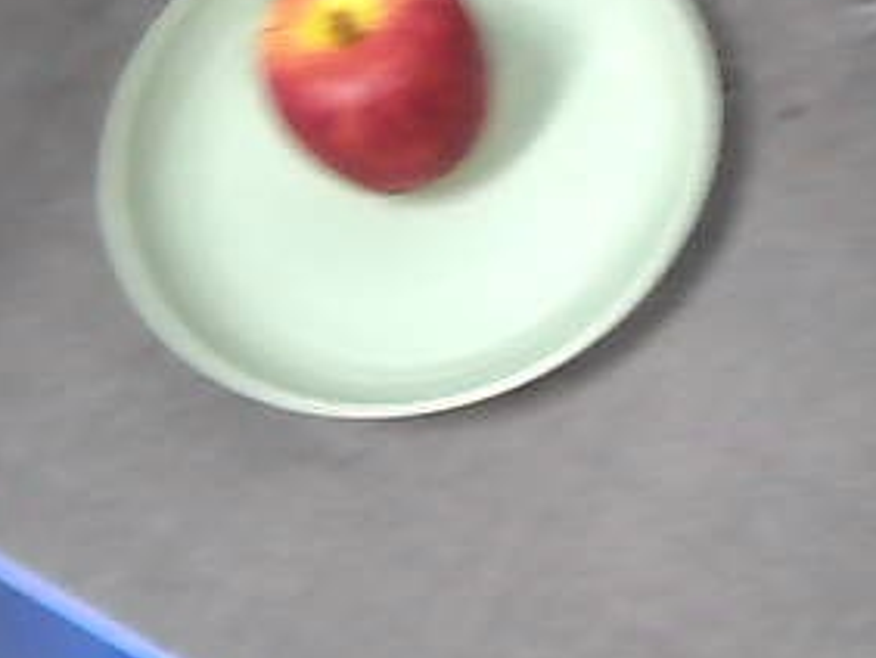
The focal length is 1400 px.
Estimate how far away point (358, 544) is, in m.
0.440
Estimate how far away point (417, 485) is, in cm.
44.3
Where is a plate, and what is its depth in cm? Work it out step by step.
Pixel: (551, 218)
Endpoints: (126, 290), (693, 7)
Span in pixels = sqrt((693 - 126)**2 + (290 - 7)**2) = 634 px
True span ~ 20.7 cm
Distance from the camera = focal length * true span / span in pixels = 1400 * 20.7 / 634 = 45.7 cm
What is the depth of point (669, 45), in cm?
46.0
